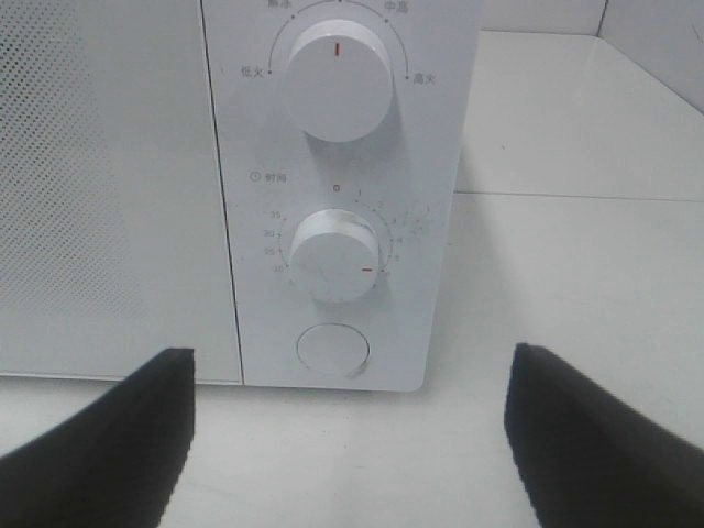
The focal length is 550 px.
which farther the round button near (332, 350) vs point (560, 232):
Point (560, 232).
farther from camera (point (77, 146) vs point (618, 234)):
Point (618, 234).
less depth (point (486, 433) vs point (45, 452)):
Point (45, 452).
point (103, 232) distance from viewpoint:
234 millimetres.
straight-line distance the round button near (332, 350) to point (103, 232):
116 millimetres.
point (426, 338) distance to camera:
263 millimetres.
